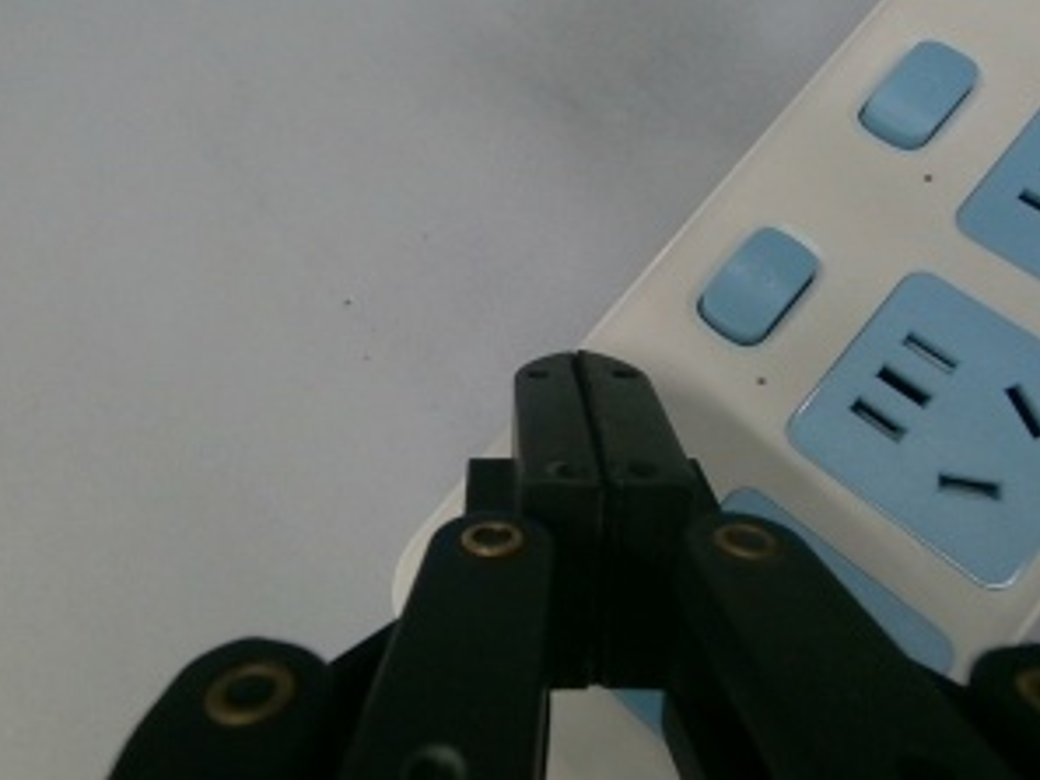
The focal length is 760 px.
Question: For a two-finger grasp, how wide is the blue switch at (915, 96)? Report lengths in meters. Reply in plain English.
Answer: The width of the blue switch at (915, 96) is 0.011 meters.

Question: The length of the blue switch at (915, 96) is what? Report lengths in meters. Reply in plain English.
Answer: At full length, the blue switch at (915, 96) measures close to 0.019 meters.

Question: How far do you reckon the power strip at (926, 323) is from the blue switch at (915, 96)? Report lengths in meters. Reply in plain English.
Answer: The real-world distance between the power strip at (926, 323) and the blue switch at (915, 96) is approximately 0.038 meters.

